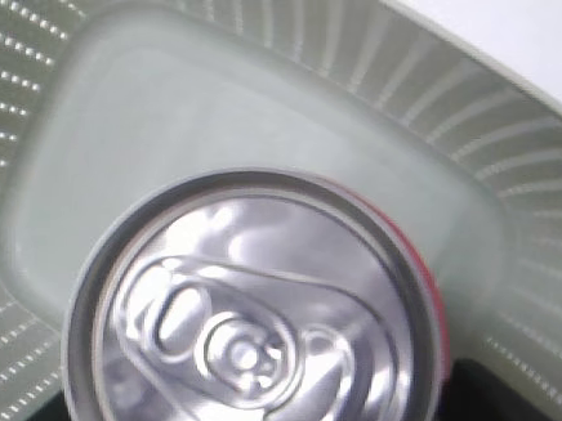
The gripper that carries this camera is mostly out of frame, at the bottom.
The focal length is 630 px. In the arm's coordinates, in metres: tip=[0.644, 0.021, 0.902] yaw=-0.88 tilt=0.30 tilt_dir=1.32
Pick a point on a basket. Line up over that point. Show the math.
Basket: at (543, 258)
Where the gripper would land: (281, 418)
Error right in the image: about 0.069 m
Error up in the image: about 0.019 m
Image right, in the arm's axes = (cos(yaw), sin(yaw)) = (cos(-0.88), sin(-0.88)) = (0.637, -0.771)
Image up, in the arm's axes = (-sin(yaw), cos(yaw)) = (0.771, 0.637)
Move = error right * image right + error up * image up = 0.069 * (0.637, -0.771) + 0.019 * (0.771, 0.637) = (0.059, -0.041) m
New position = tip + move = (0.644, 0.021) + (0.059, -0.041) = (0.703, -0.020) m
Distance to move = sqrt(0.059^2 + (-0.041)^2) = 0.072 m
Lined up already (within 0.02 m)? 0.072 >= 0.02, so no
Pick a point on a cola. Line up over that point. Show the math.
Cola: at (253, 361)
Where the gripper would land: (281, 418)
Error right in the image: about 0.000 m
Error up in the image: about 0.018 m
Image right, in the arm's axes = (cos(yaw), sin(yaw)) = (cos(-0.88), sin(-0.88)) = (0.637, -0.771)
Image up, in the arm's axes = (-sin(yaw), cos(yaw)) = (0.771, 0.637)
Move = error right * image right + error up * image up = 0.000 * (0.637, -0.771) + 0.018 * (0.771, 0.637) = (0.014, 0.011) m
New position = tip + move = (0.644, 0.021) + (0.014, 0.011) = (0.658, 0.032) m
Distance to move = sqrt(0.014^2 + 0.011^2) = 0.018 m
Lined up already (within 0.02 m)? 0.018 < 0.02, so yes
